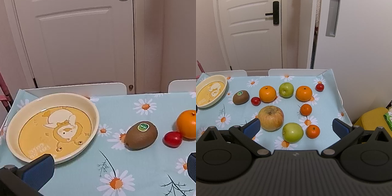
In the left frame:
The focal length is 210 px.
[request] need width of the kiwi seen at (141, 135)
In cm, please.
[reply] 7 cm.
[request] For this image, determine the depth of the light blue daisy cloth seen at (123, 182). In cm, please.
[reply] 34 cm.
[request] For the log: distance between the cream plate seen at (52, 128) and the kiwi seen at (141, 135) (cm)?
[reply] 20 cm.
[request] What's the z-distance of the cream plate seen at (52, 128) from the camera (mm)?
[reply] 434 mm.
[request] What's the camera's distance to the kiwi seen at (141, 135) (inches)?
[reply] 15 in.
